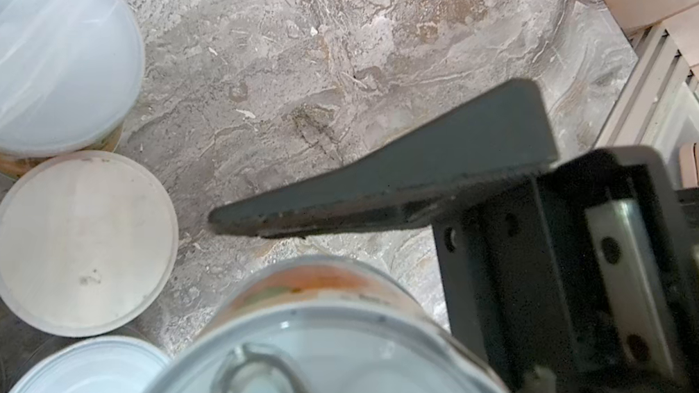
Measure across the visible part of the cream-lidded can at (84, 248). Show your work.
Real size ≈ 6.5 cm
Opposite edges: (55, 158), (112, 330)
Size in pixels = √((112 − 55)² + (330 − 158)²) = 181 px
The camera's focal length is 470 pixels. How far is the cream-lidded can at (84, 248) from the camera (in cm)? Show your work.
Depth = focal length × real size ÷ size in pixels = 470 × 6.5 ÷ 181 = 16.9 cm
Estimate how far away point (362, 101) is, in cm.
34.4
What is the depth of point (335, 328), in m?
0.076
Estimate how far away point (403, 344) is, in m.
0.076
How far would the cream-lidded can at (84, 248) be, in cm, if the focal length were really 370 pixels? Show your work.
Depth = focal length × real size ÷ size in pixels = 370 × 6.5 ÷ 181 = 13.3 cm
